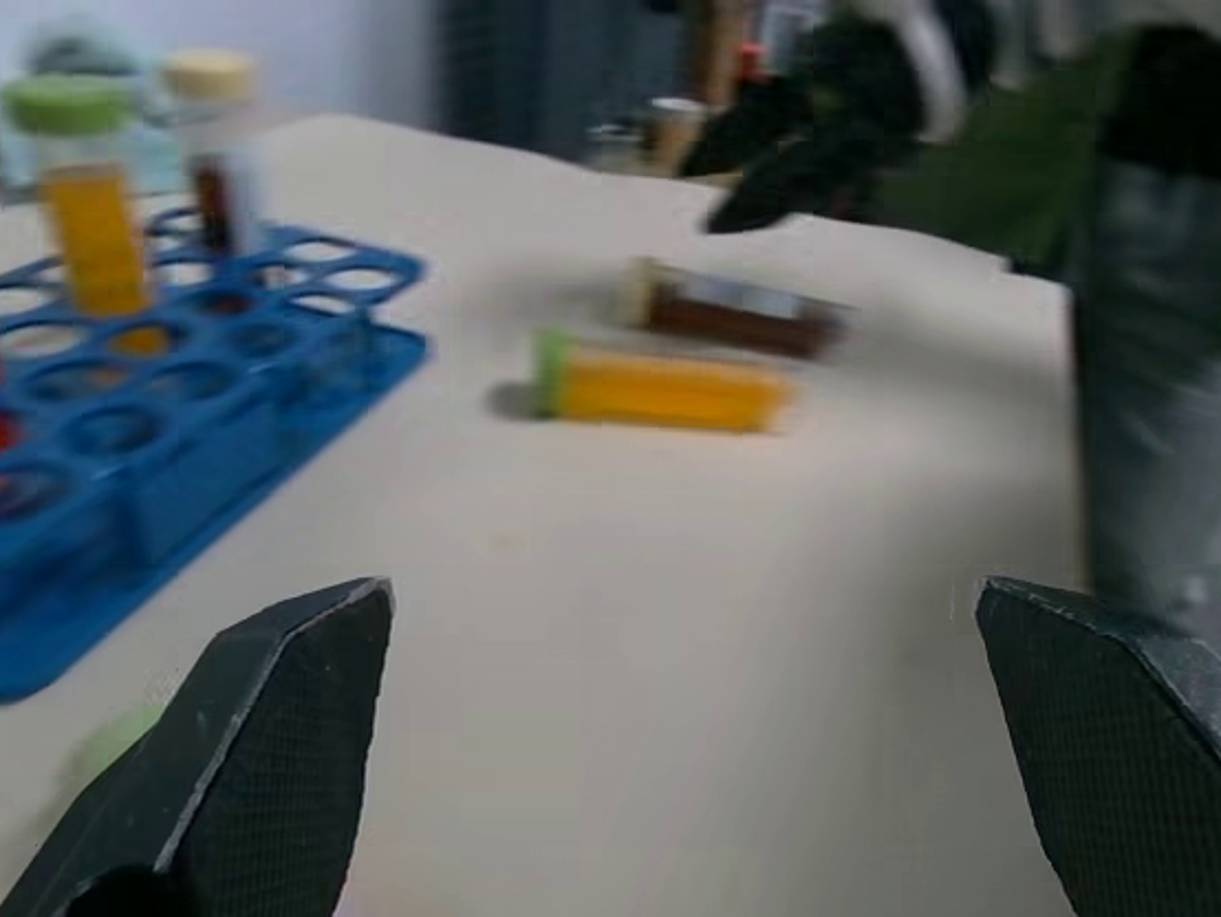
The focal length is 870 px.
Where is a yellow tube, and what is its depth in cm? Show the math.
Position in the image: (589, 384)
Edges: (538, 370), (777, 413)
Size in pixels = sqrt((777 - 538)^2 + (413 - 370)^2) = 243 px
Real size: about 10.4 cm
Depth = focal length * real size / size in pixels = 870 * 10.4 / 243 = 37.2 cm
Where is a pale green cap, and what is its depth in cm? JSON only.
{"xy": [51, 111], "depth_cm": 26.9}
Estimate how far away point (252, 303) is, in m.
0.337
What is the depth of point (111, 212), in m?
0.297
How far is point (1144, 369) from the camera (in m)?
0.820
